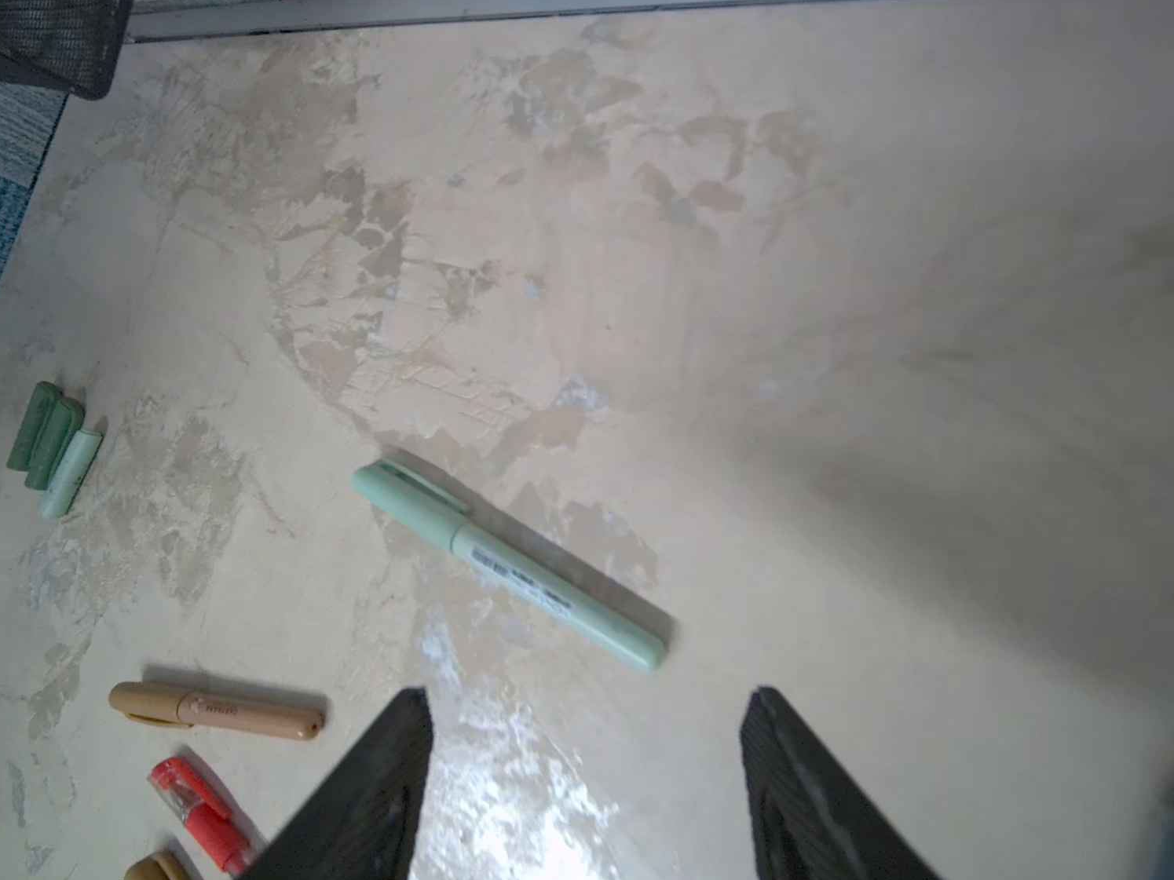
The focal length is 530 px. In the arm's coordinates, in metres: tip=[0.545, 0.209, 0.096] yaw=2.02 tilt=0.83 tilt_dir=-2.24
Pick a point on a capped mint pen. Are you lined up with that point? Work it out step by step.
Capped mint pen: at (506, 567)
Where the gripper would land if it went straight down: (688, 664)
Error right in the picture ≈ -0.057 m
Error up in the picture ≈ 0.026 m
Picture right, in the arm's axes = (cos(yaw), sin(yaw)) = (cos(2.02), sin(2.02)) = (-0.434, 0.901)
Picture up, in the arm's axes = (-sin(yaw), cos(yaw)) = (-0.901, -0.434)
Move = error right × picture right + error up × picture up = -0.057 × (-0.434, 0.901) + 0.026 × (-0.901, -0.434) = (0.001, -0.063) m
New position = tip + move = (0.545, 0.209) + (0.001, -0.063) = (0.546, 0.146) m
Length of the move = √(0.001² + (-0.063)²) = 0.063 m
Lined up (within 0.02 m)? 0.063 ≥ 0.02, so no
